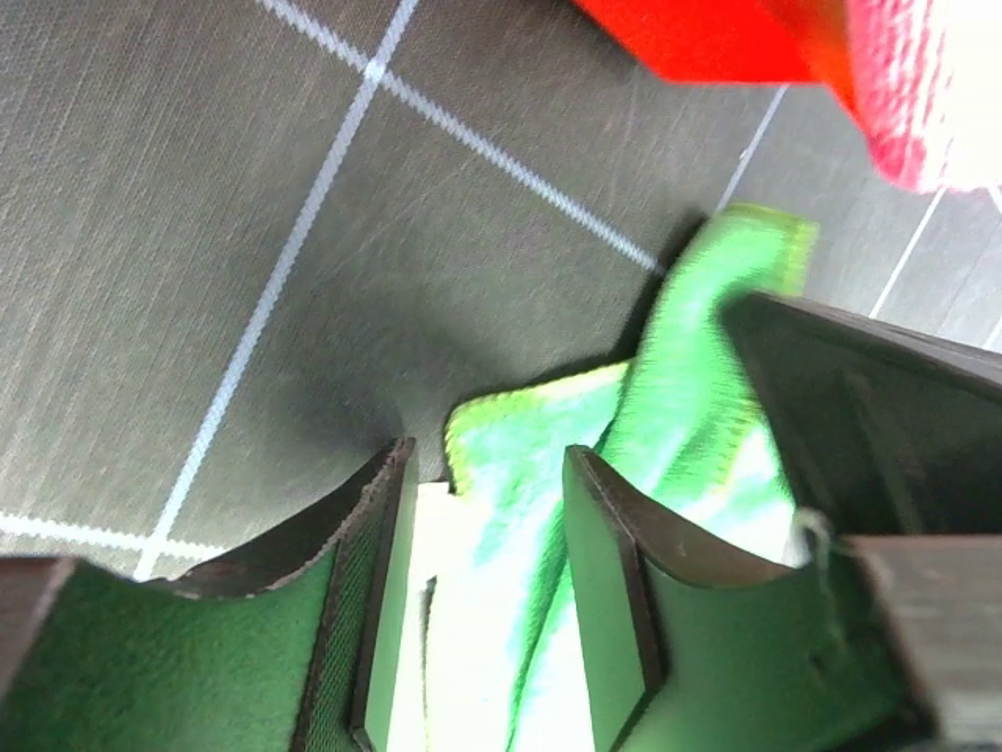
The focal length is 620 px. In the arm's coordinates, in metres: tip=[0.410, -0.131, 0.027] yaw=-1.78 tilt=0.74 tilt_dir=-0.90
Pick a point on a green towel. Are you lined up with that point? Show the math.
Green towel: pixel (674, 419)
Going straight down, the gripper lands at: (466, 437)
Offset right in the image: about 0.059 m
Offset up in the image: about -0.002 m
Image right, in the arm's axes = (cos(yaw), sin(yaw)) = (cos(-1.78), sin(-1.78)) = (-0.208, -0.978)
Image up, in the arm's axes = (-sin(yaw), cos(yaw)) = (0.978, -0.208)
Move = offset right * image right + offset up * image up = 0.059 * (-0.208, -0.978) + (-0.002) * (0.978, -0.208) = (-0.014, -0.057) m
Goal = tip + move = (0.410, -0.131) + (-0.014, -0.057) = (0.396, -0.188) m
Length of the move = sqrt((-0.014)^2 + (-0.057)^2) = 0.059 m
Lined up (within 0.02 m)? 0.059 >= 0.02, so no
